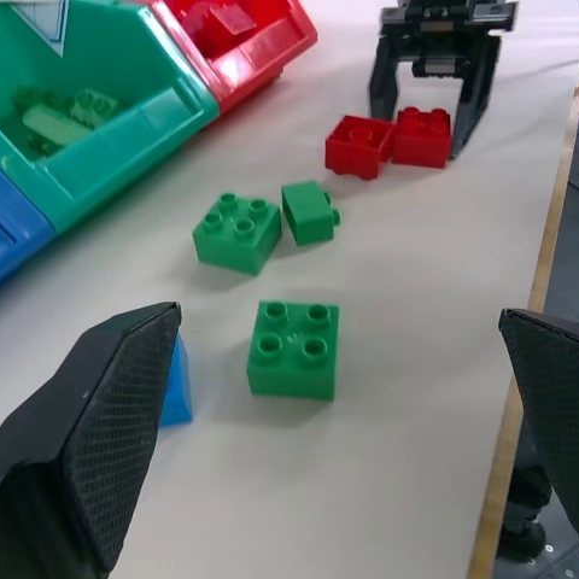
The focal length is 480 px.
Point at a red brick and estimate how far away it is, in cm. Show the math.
Pixel: (421, 135)
Edges: (394, 133), (450, 140)
Size in the image = sqrt((450 - 394)**2 + (140 - 133)**2) = 56 px
True size ~ 3.1 cm
Distance from the camera = focal length * true size / size in the image = 480 * 3.1 / 56 = 26.6 cm
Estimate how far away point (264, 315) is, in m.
0.178
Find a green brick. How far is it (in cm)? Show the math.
Pixel: (293, 349)
Edges: (290, 396), (295, 303)
Size in the image = sqrt((295 - 290)**2 + (396 - 303)**2) = 93 px
True size ~ 3.6 cm
Distance from the camera = focal length * true size / size in the image = 480 * 3.6 / 93 = 18.6 cm
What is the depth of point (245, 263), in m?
0.220
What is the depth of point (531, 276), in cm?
20.9
